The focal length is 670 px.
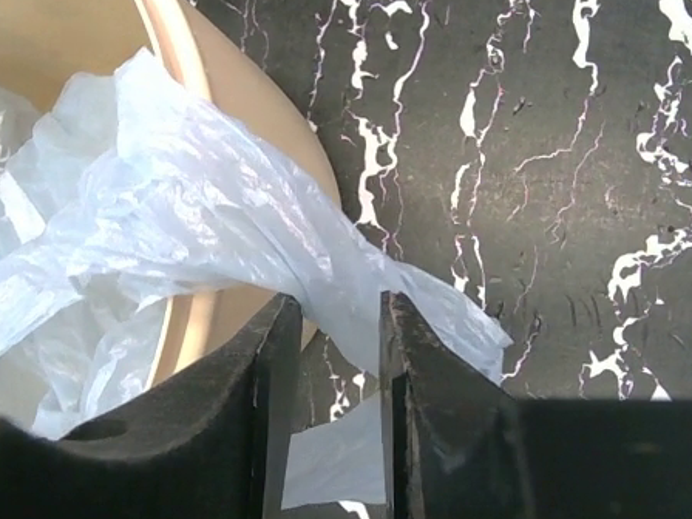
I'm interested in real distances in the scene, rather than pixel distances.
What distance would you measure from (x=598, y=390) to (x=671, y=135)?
147 millimetres

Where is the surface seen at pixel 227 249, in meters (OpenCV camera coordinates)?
(-0.027, -0.002, 0.155)

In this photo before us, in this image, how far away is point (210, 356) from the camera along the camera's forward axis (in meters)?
0.106

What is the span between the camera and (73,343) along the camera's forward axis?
17.1cm

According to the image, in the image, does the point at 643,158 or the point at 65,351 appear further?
the point at 643,158

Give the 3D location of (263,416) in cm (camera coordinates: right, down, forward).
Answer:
(-1.3, 2.5, 10.9)

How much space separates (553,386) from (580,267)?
0.068m

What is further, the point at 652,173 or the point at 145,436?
the point at 652,173

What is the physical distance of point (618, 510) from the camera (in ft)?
0.101

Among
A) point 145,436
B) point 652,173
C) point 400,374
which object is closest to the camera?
point 145,436

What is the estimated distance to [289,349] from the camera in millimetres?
144

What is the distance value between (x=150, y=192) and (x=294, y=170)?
0.033 m

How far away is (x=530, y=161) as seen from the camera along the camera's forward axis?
375 millimetres

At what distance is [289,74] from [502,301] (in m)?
0.185

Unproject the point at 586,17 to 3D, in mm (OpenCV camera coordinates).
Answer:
(136, -137, 367)

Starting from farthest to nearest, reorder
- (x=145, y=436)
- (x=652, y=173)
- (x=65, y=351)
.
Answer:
(x=652, y=173) > (x=65, y=351) > (x=145, y=436)

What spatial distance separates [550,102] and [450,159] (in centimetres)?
6.5

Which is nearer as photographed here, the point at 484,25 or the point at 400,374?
the point at 400,374

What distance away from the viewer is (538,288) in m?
0.376

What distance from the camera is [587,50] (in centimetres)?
36.7

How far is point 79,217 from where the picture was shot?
0.156 metres

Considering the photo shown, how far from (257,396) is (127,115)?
8.3 centimetres

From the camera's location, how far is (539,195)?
375 mm
